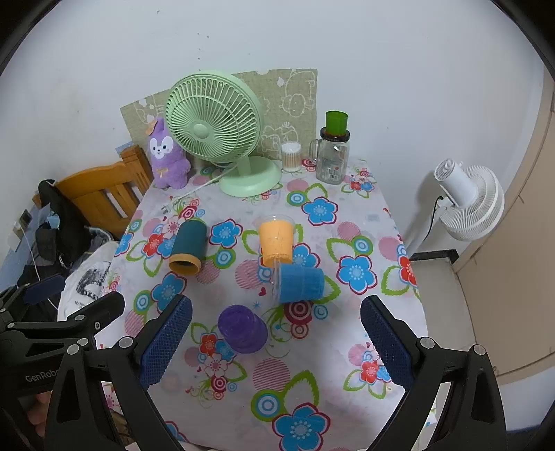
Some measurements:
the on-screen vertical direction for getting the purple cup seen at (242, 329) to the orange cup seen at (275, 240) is up
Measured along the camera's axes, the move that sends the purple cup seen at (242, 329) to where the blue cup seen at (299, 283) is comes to 3 inches right, 2 inches up and 2 inches forward.
